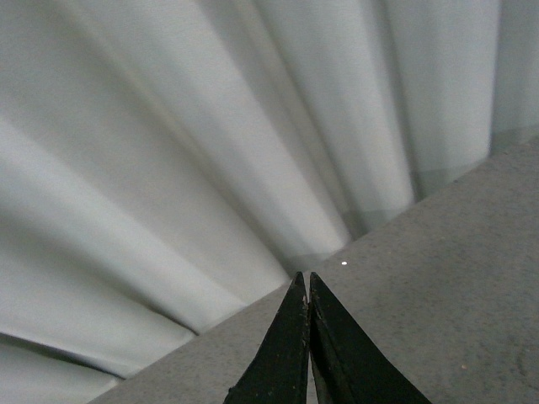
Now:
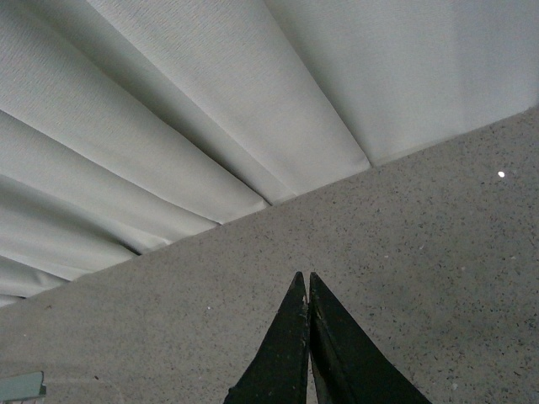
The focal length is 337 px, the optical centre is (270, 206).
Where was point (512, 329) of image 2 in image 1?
out of view
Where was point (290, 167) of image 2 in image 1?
[123, 356]
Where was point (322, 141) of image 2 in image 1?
[143, 335]
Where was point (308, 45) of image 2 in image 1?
[115, 280]
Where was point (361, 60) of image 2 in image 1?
[155, 282]
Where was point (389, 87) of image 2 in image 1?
[182, 292]
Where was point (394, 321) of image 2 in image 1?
out of view
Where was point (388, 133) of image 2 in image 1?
[197, 313]
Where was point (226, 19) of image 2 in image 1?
[39, 296]
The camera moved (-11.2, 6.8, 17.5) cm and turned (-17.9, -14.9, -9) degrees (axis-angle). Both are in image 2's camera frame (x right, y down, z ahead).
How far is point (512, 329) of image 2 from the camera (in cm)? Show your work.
Match in image 1: out of view, so can't triangulate
Estimated depth ~ 25.7 cm
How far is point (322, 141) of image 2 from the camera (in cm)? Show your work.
Match in image 1: (143, 335)
Lens distortion: small
With the camera's turn undone = (143, 335) rotated by (17.9, 14.9, 9) degrees = (232, 207)
Shift in x = 232 - 322 = -90 px
Pixels from centre = 232 - 270 = -38 px
Depth = (focal length * move right - pixels from centre * move ahead) / shift = (337 * (-11.2) - (-38) * 17.5) / (-90) = (-3774.4 - (-665)) / (-90) = -3109.4 / (-90) = 34.5 cm
